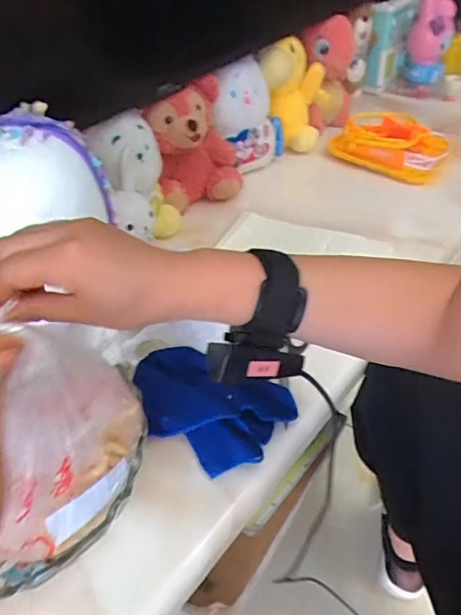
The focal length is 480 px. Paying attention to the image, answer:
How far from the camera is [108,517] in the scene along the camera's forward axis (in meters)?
0.368

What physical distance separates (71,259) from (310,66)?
744mm

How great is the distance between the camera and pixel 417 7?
3.246 feet

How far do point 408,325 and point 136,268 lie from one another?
0.637 ft

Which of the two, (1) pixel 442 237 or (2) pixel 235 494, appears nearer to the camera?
(2) pixel 235 494

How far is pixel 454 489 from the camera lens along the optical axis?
0.505 meters

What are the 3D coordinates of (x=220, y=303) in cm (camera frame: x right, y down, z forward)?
(-0.7, -0.2, 32.1)

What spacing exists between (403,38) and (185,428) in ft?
3.133

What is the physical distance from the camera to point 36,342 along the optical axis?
28.5 cm

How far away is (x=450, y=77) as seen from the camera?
1.046 meters

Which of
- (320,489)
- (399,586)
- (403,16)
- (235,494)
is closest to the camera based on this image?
(235,494)

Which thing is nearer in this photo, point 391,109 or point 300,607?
point 300,607

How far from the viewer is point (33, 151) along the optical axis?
42.1cm

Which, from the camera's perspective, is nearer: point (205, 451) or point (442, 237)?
point (205, 451)

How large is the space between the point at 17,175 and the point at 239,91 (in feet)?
1.492

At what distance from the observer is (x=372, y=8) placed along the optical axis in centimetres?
92.4

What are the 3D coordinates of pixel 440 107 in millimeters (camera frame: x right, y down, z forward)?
(448, -427, 1032)

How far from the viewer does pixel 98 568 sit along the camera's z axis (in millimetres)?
437

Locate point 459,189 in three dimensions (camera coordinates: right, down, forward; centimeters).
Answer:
(40.6, -21.0, 85.4)

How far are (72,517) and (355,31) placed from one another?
950 millimetres

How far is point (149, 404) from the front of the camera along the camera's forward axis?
0.536m

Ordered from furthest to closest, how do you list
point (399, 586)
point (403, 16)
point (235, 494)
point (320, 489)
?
1. point (403, 16)
2. point (399, 586)
3. point (320, 489)
4. point (235, 494)

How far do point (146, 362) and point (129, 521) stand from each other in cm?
17.5
